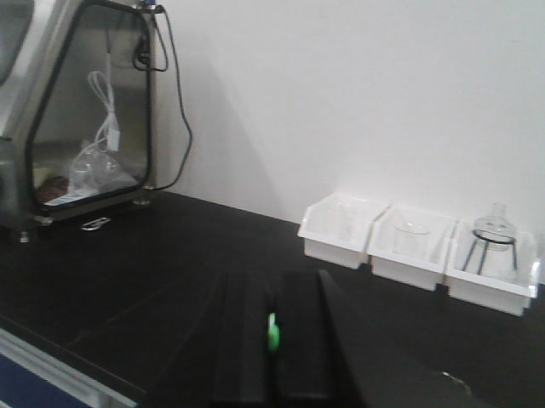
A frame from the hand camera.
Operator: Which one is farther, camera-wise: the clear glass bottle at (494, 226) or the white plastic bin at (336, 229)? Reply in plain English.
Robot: The white plastic bin sits farther back.
